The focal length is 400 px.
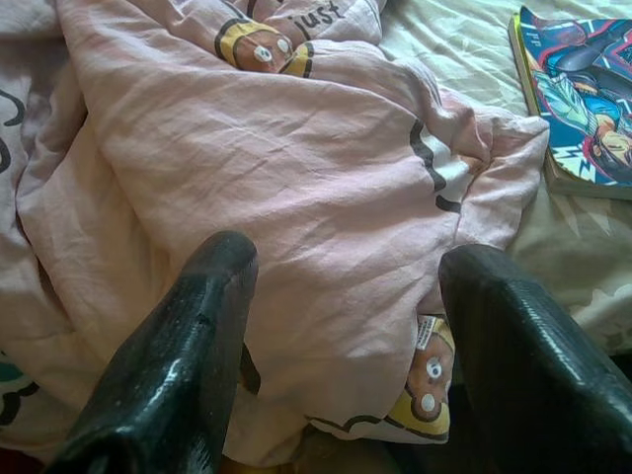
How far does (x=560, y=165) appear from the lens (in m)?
0.29

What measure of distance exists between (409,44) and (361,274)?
0.899 ft

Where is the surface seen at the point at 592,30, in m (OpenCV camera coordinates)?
(0.268, -0.200, 0.382)

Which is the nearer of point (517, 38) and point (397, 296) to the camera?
point (397, 296)

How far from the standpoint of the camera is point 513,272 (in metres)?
0.08

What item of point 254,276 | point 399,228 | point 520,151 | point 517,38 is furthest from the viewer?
point 517,38

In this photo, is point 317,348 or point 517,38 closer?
point 317,348

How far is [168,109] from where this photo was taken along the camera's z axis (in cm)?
23.5

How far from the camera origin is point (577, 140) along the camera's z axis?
30.8cm

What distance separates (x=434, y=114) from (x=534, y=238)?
0.374 ft

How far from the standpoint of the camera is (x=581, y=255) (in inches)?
11.19

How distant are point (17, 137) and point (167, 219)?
5.36 inches

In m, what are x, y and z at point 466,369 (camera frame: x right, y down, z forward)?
(0.033, 0.029, 0.086)

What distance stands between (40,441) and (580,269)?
47.4cm

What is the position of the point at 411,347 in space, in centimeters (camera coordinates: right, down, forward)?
(5.3, 6.2, 22.4)

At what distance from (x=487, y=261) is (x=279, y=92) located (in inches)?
7.53

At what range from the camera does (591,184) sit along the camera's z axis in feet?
0.95

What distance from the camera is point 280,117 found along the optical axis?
23.8 cm

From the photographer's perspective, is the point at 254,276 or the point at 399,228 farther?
the point at 399,228

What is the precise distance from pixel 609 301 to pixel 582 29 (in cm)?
27.2

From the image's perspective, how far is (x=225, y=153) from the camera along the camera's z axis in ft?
0.74

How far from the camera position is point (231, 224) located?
21.4 centimetres

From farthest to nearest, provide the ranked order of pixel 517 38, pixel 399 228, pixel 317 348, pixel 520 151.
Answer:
pixel 517 38 → pixel 520 151 → pixel 399 228 → pixel 317 348
